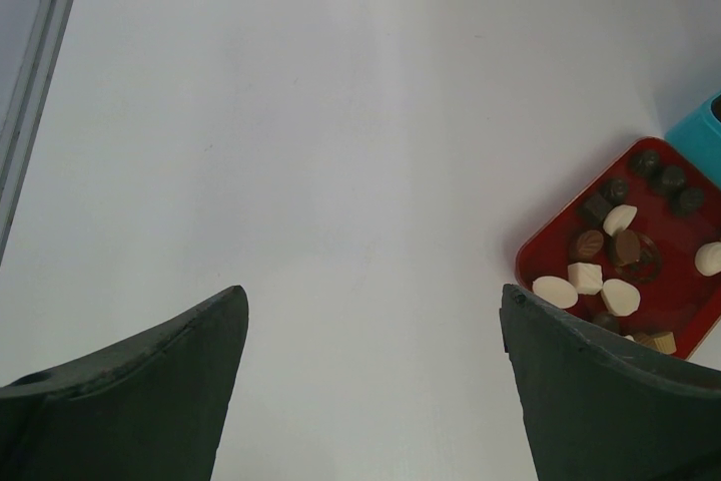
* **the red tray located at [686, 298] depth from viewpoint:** 41.0 cm
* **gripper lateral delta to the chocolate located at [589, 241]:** right 20.1 cm
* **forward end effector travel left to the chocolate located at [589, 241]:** 17.5 cm
